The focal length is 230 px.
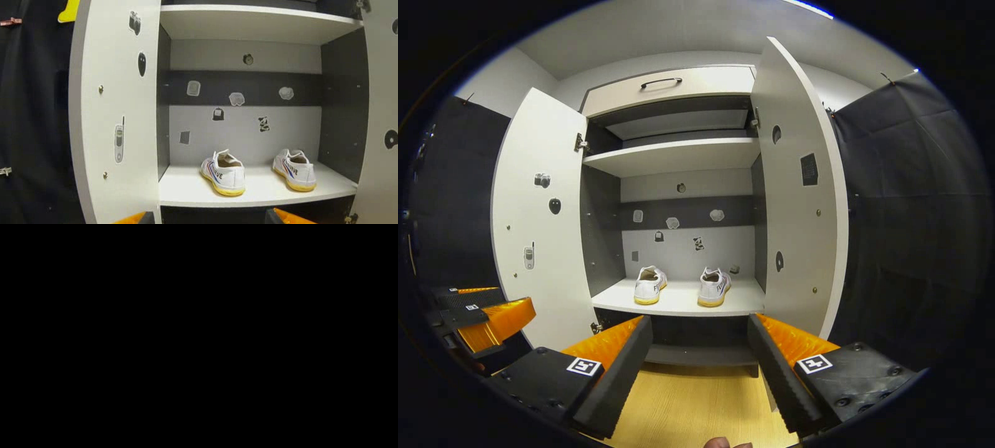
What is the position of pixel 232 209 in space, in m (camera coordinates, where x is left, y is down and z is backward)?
(-0.110, 0.377, -0.716)

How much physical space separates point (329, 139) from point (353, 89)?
20.8 centimetres

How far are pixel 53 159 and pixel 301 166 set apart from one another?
94.2 centimetres

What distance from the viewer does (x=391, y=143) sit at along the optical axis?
327mm

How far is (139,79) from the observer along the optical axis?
34.1 centimetres

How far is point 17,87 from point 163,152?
76.1cm

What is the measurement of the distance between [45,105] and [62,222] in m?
0.630

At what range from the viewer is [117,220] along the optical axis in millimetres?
241

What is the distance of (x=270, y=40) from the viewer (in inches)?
26.18

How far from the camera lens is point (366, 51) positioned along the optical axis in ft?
1.354

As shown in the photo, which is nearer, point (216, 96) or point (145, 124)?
point (145, 124)

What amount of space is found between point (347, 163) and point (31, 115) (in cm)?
116.7

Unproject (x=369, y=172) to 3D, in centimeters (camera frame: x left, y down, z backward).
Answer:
(-37.2, 15.7, -38.8)

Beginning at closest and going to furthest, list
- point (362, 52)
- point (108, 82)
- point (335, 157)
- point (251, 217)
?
1. point (108, 82)
2. point (362, 52)
3. point (335, 157)
4. point (251, 217)

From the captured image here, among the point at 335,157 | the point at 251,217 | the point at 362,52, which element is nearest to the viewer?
the point at 362,52

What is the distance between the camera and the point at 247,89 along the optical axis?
697 millimetres

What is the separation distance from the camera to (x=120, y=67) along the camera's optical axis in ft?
0.873

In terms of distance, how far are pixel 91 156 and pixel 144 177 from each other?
7.40 inches

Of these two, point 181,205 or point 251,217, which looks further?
point 251,217

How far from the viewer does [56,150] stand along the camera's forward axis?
83.9cm

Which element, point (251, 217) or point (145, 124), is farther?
point (251, 217)

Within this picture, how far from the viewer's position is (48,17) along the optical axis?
811mm

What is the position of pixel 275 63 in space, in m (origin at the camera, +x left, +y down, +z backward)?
(-0.245, -0.174, -0.689)
